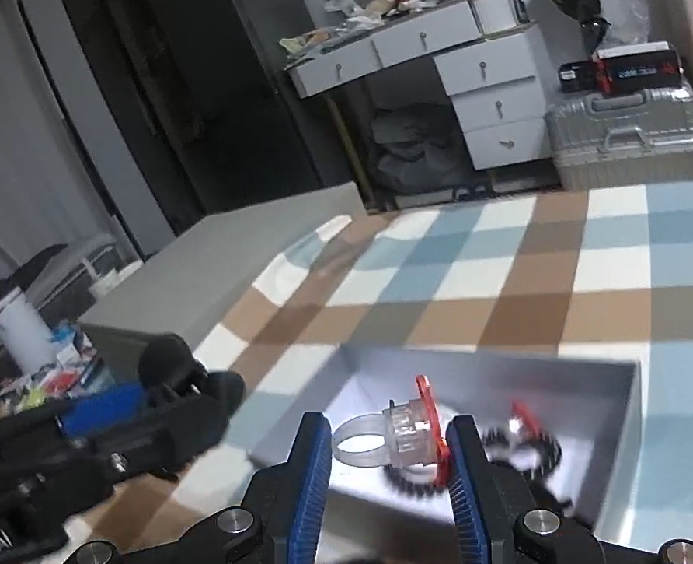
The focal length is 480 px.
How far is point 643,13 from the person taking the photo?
1.186 meters

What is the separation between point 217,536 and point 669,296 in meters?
0.338

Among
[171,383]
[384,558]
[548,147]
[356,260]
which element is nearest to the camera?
[171,383]

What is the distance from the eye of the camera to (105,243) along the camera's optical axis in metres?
1.738

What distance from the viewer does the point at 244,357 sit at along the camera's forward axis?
48.2cm

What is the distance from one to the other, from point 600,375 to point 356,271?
0.366 m

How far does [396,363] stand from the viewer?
0.279 m

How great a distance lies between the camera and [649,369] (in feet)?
0.813

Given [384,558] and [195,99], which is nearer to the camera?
[384,558]

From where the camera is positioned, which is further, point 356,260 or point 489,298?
point 356,260

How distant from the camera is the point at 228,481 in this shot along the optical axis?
32.7cm

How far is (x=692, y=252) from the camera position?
317 millimetres

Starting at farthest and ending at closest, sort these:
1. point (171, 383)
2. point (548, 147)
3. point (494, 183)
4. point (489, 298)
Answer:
point (494, 183)
point (548, 147)
point (489, 298)
point (171, 383)

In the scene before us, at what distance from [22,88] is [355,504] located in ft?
12.155

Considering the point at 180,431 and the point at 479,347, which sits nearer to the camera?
the point at 180,431

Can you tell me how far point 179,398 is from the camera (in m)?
0.152

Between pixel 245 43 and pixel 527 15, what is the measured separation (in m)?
1.144

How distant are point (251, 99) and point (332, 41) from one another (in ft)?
1.546

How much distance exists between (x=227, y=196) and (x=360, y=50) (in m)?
1.140

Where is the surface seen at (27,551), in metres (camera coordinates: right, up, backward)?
(-0.081, -0.064, -0.085)

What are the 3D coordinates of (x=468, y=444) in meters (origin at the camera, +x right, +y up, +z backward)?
(0.027, -0.037, -0.102)

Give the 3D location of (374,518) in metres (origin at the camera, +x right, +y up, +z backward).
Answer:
(0.011, -0.105, -0.195)

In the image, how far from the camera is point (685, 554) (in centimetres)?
5.6
